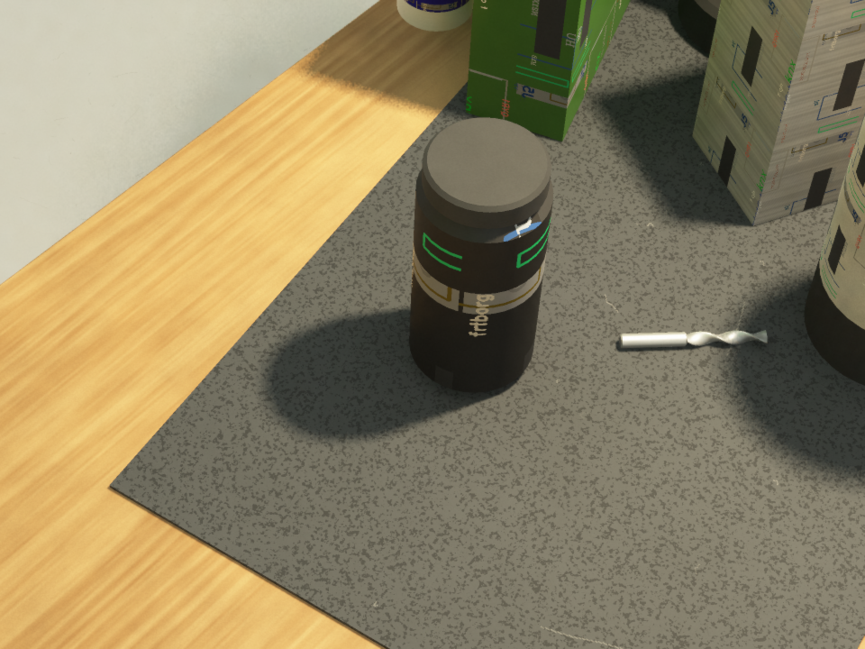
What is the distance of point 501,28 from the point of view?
984 millimetres

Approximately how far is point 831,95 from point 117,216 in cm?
38.1

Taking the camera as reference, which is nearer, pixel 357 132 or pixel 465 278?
pixel 465 278

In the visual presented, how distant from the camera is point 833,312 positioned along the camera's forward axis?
36.17 inches

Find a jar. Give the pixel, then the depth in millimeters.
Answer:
[478,253], 831 millimeters

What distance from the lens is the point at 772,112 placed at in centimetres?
93.9

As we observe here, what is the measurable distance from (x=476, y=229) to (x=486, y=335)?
73mm

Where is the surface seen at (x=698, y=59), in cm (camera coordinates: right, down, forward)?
(15.6, -15.5, 107.7)

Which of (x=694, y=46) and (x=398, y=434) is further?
(x=694, y=46)

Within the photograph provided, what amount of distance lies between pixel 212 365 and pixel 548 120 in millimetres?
240

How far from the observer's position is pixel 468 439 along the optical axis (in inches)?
35.63

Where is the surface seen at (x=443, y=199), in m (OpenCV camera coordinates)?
(0.005, -0.056, 0.817)

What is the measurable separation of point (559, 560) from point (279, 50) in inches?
58.26

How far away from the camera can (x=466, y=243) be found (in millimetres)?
827

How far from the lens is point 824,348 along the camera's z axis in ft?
3.081

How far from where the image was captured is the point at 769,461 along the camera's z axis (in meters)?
0.903

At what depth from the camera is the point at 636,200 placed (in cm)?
100.7

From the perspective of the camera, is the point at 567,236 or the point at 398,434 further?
the point at 567,236
